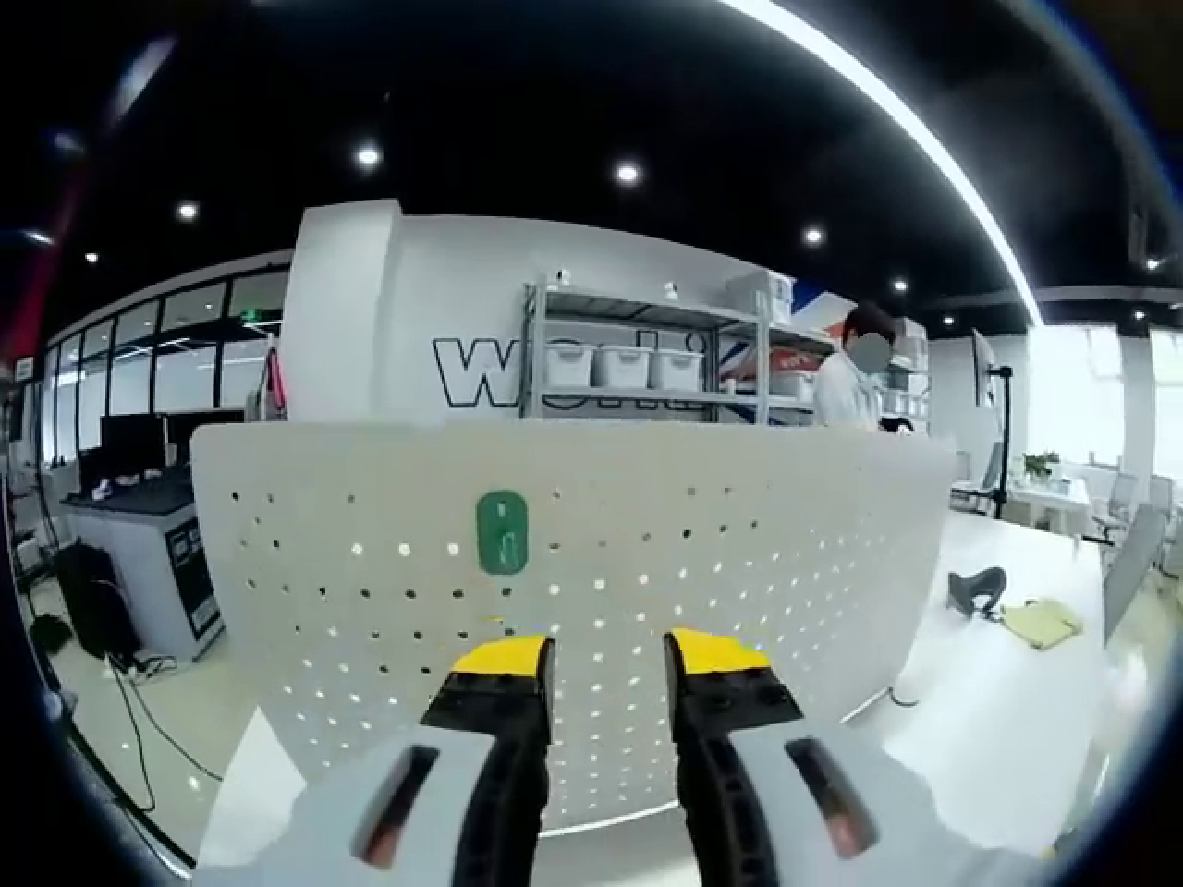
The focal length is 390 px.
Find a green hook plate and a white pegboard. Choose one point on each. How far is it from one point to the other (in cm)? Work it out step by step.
Green hook plate: at (501, 531), depth ≈ 18.9 cm
White pegboard: at (610, 592), depth ≈ 21.2 cm
Offset across the image ≈ 6.8 cm
Depth offset = 21.2 - 18.9 = 2.3 cm
Straight-line distance = √(offset across the image² + depth offset²) = √(6.8² + 2.3²) = 7.2 cm
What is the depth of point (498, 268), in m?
2.439
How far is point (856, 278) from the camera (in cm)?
340.0
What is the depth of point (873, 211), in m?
2.241
